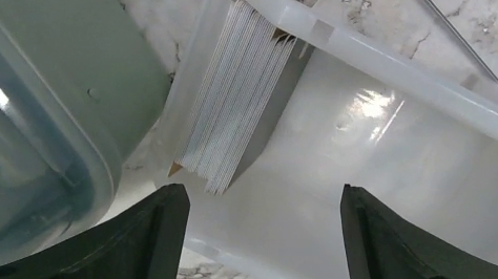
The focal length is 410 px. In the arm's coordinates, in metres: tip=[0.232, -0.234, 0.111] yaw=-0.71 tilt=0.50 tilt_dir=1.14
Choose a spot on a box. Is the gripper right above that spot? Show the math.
Box: at (36, 44)
Spot straight below the gripper: (294, 111)
Error right in the image ≈ -0.077 m
Error up in the image ≈ 0.053 m
Image right, in the arm's axes = (cos(yaw), sin(yaw)) = (cos(-0.71), sin(-0.71)) = (0.758, -0.652)
Image up, in the arm's axes = (-sin(yaw), cos(yaw)) = (0.652, 0.758)
Move = error right × image right + error up × image up = -0.077 × (0.758, -0.652) + 0.053 × (0.652, 0.758) = (-0.024, 0.090) m
New position = tip + move = (0.232, -0.234) + (-0.024, 0.090) = (0.208, -0.144) m
Distance to move = √((-0.024)² + 0.090²) = 0.093 m
Lined up (within 0.02 m)? 0.093 ≥ 0.02, so no
